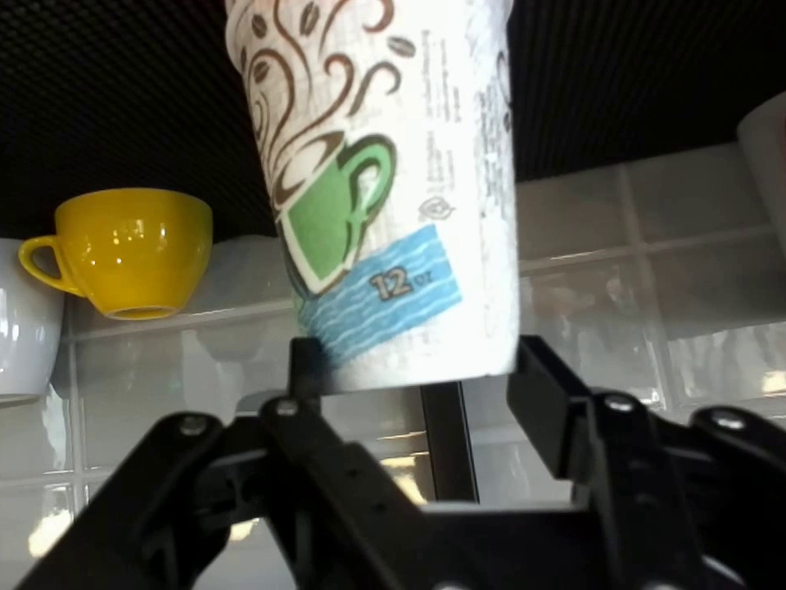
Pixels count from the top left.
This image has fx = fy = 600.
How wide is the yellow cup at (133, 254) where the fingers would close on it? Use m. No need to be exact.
About 0.08 meters, judging by the image.
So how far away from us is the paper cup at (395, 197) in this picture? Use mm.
141 millimeters from the camera.
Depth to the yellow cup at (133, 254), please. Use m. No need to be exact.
Roughly 0.33 meters from the viewpoint.
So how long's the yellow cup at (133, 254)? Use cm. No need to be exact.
around 11 centimeters
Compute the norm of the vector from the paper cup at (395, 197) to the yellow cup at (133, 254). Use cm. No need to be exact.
Just about 23 centimeters.
